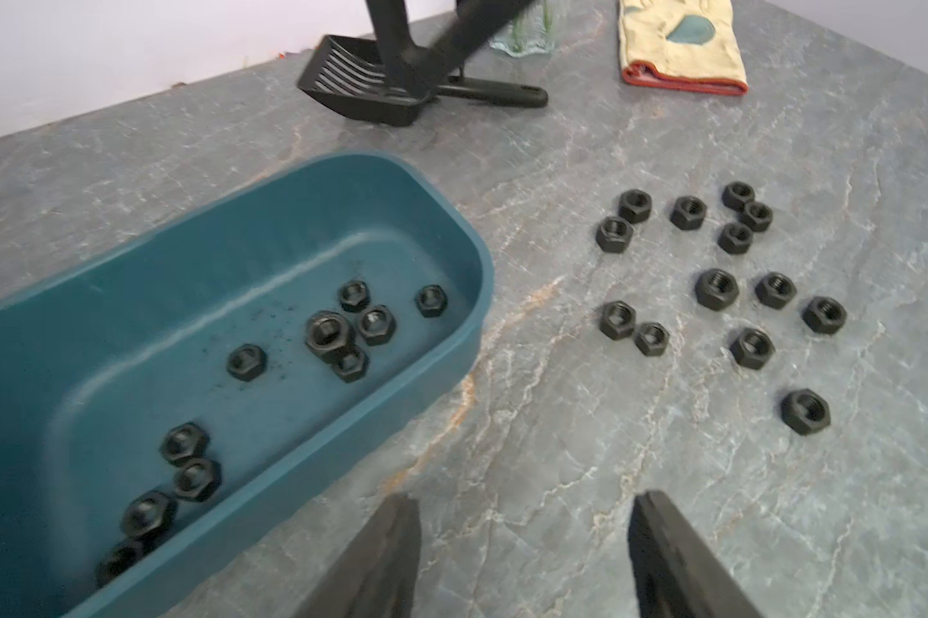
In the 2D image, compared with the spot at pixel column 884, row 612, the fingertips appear higher.
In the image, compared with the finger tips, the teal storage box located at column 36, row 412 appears higher.
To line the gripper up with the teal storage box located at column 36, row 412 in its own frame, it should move 257 mm left and 80 mm down.
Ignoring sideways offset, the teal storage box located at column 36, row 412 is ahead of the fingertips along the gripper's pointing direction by 111 mm.
